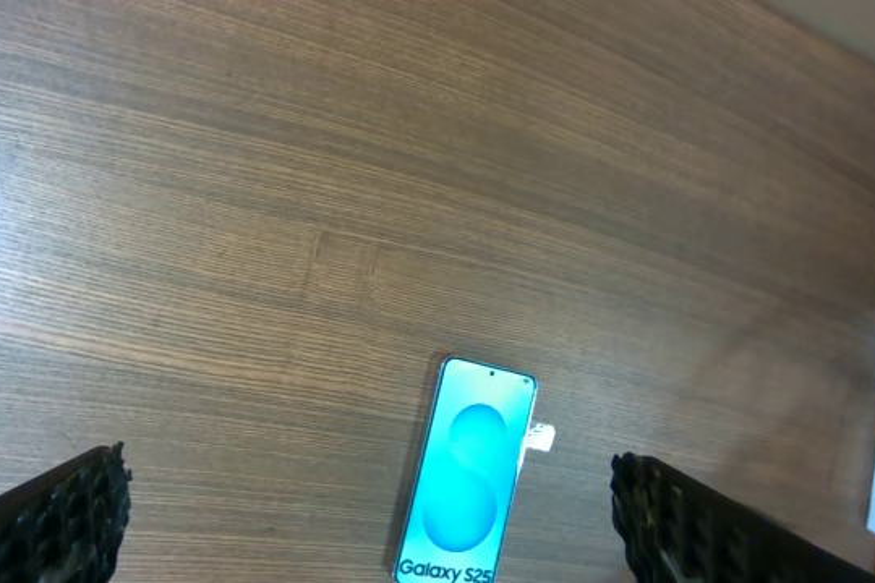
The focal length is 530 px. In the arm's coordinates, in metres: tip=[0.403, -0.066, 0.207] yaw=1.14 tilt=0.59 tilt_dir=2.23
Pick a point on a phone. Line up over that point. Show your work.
Phone: at (472, 459)
Where the gripper would land: (266, 370)
Gap right in the picture ≈ 0.130 m
Gap up in the picture ≈ -0.058 m
Picture right, in the arm's axes = (cos(yaw), sin(yaw)) = (cos(1.14), sin(1.14)) = (0.418, 0.909)
Picture up, in the arm's axes = (-sin(yaw), cos(yaw)) = (-0.909, 0.418)
Move = gap right × picture right + gap up × picture up = 0.130 × (0.418, 0.909) + (-0.058) × (-0.909, 0.418) = (0.107, 0.094) m
New position = tip + move = (0.403, -0.066) + (0.107, 0.094) = (0.510, 0.028) m
Length of the move = √(0.107² + 0.094²) = 0.142 m
Lined up before moving (within 0.02 m)? 0.142 ≥ 0.02, so no
